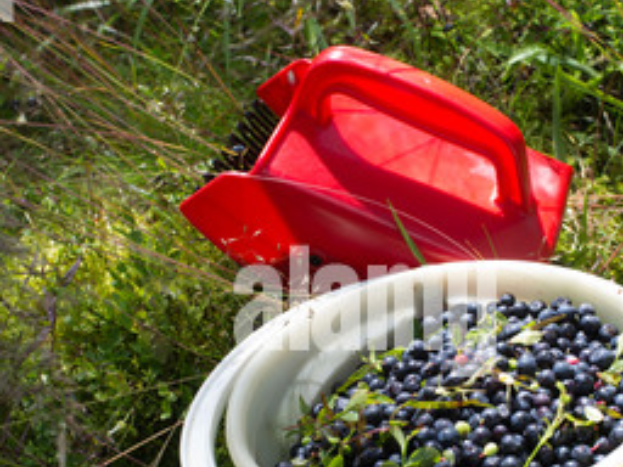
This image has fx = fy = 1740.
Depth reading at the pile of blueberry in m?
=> 1.02 m
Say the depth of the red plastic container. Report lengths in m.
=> 1.22 m
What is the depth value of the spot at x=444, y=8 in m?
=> 1.45 m
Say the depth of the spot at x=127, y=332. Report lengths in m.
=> 1.24 m
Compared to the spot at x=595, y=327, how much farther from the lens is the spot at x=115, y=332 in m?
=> 0.16 m
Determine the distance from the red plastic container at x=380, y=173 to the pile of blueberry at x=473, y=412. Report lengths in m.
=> 0.26 m
